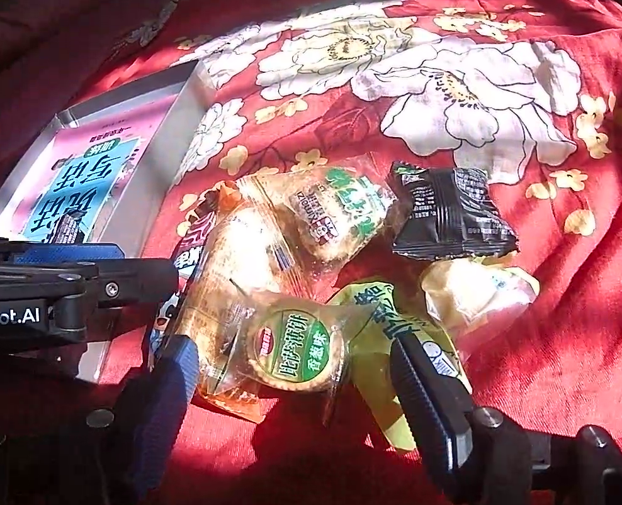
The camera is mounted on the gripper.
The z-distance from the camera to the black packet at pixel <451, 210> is 14.9 cm.
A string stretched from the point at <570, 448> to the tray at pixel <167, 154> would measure 28.6 cm.
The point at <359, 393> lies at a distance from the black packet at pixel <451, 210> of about 8.0 cm.
